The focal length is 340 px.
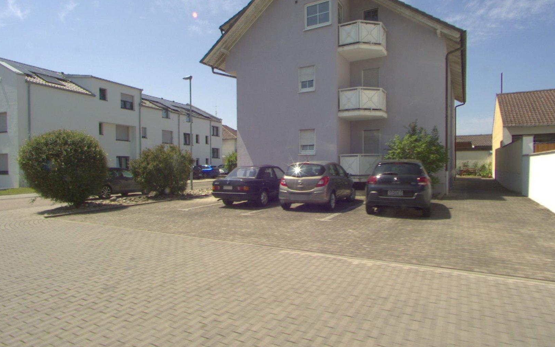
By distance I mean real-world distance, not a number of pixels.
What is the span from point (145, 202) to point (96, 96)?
65.7 feet

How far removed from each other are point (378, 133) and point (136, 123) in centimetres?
2507

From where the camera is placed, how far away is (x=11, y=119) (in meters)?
23.5

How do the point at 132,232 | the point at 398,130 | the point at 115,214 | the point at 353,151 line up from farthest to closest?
1. the point at 353,151
2. the point at 398,130
3. the point at 115,214
4. the point at 132,232

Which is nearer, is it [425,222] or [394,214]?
[425,222]

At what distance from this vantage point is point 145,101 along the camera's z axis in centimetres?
3606

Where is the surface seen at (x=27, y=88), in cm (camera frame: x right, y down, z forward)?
(-1776, -577, 2347)

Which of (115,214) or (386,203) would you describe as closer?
(386,203)

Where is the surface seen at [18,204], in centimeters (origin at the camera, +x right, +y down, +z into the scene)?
(-1062, 121, 1360)

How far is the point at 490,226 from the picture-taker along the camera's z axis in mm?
7683

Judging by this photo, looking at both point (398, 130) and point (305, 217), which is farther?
point (398, 130)

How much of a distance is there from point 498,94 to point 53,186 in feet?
99.7

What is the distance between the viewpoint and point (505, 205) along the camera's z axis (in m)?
11.3

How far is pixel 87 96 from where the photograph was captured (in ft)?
91.4

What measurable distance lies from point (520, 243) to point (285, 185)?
5.96m

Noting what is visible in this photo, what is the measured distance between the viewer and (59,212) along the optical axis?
10.2 metres

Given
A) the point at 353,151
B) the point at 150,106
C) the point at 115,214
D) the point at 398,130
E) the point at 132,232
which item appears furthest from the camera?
the point at 150,106

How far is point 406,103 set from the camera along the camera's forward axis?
1564 cm

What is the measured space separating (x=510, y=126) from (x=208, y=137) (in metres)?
32.8

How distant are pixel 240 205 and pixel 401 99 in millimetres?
9214

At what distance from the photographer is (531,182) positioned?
516 inches

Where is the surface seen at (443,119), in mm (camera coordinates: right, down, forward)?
(7289, -2297, 14908)

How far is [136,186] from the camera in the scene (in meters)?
17.1
